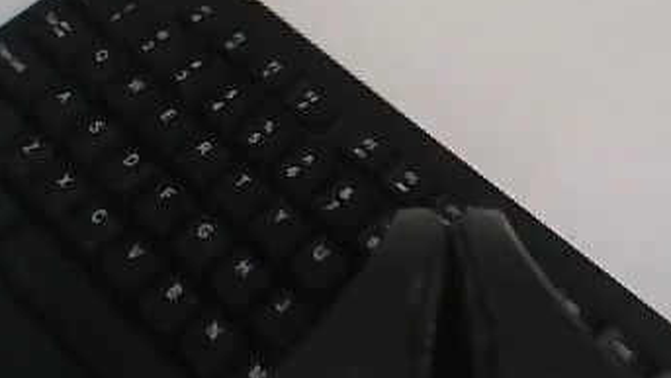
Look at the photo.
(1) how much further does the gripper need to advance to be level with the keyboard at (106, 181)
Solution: 180 millimetres.
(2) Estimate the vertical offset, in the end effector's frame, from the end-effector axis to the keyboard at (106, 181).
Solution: Down: 73 millimetres.
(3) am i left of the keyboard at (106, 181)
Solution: No.
